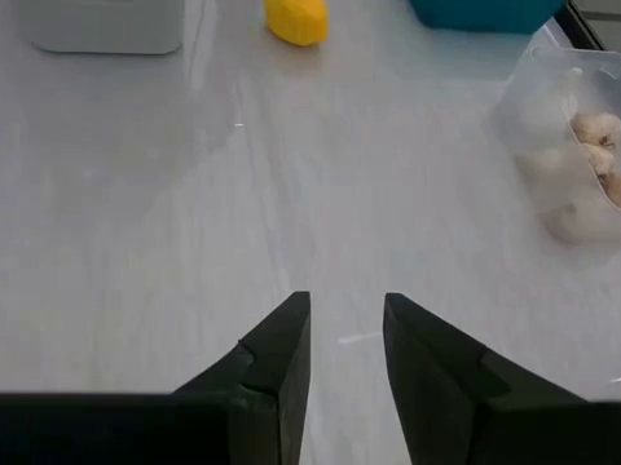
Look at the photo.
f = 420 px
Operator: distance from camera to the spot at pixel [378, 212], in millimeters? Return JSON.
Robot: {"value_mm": 355}
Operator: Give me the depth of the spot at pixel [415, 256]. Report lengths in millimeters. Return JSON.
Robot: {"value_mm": 343}
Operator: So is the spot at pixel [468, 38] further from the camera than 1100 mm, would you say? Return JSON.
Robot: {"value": false}
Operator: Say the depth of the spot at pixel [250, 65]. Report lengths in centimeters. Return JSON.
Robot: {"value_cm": 40}
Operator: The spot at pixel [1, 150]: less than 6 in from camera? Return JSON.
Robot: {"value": false}
